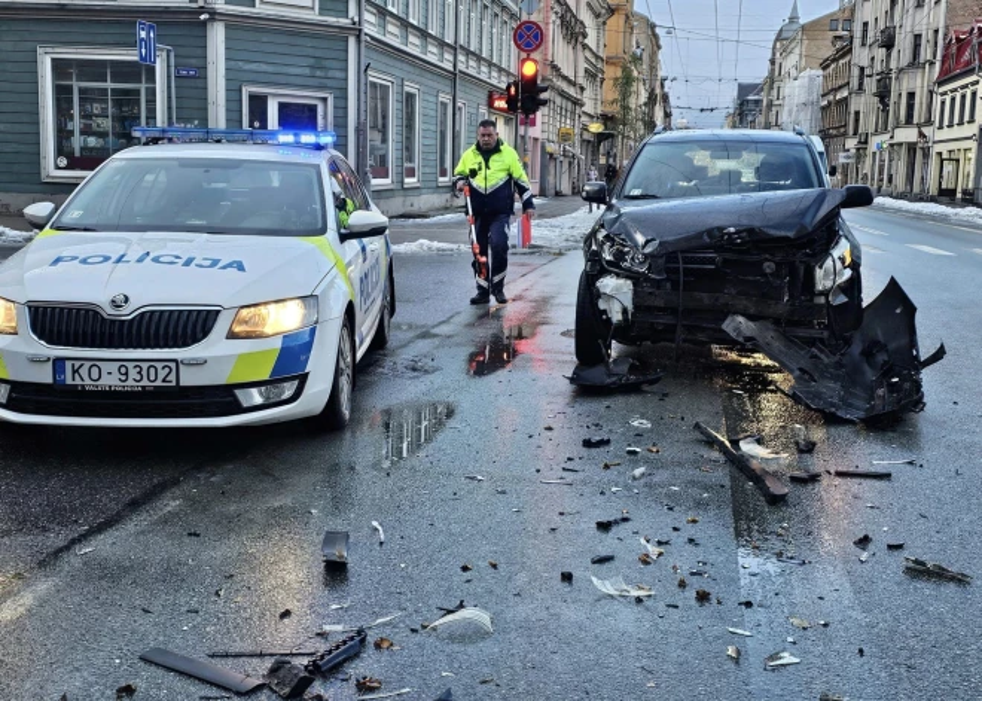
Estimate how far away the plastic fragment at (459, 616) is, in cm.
347.9
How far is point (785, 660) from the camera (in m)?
3.207
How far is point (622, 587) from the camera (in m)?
3.750
